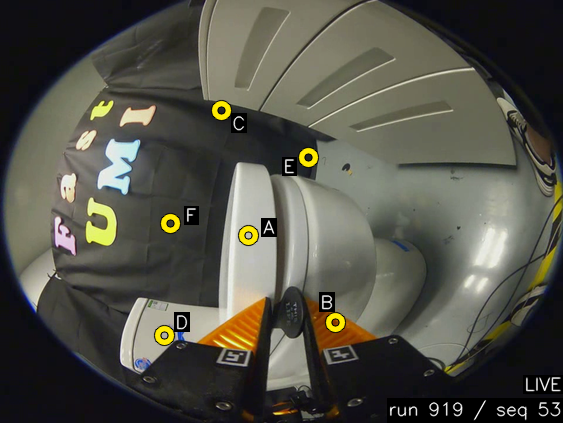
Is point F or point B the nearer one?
point B
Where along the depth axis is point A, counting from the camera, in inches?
5.3
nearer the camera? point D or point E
point D
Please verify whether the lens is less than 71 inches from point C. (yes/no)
yes
